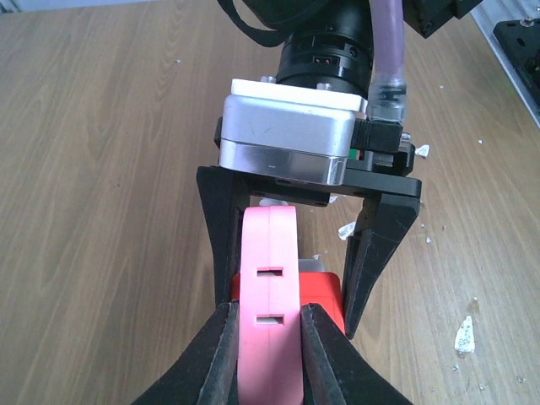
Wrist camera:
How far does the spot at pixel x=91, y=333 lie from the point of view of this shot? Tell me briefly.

Somewhere near 0.261 meters.

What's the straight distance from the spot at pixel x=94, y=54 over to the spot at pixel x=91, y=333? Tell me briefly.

Best guess: 0.380 meters.

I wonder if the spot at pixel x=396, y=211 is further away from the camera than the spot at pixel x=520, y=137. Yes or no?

no

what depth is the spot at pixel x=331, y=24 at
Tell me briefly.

0.142 meters from the camera.

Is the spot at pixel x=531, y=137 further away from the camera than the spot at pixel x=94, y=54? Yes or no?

no

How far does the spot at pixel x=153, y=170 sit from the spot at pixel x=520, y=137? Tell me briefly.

~0.375 meters

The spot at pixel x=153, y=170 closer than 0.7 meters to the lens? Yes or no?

yes

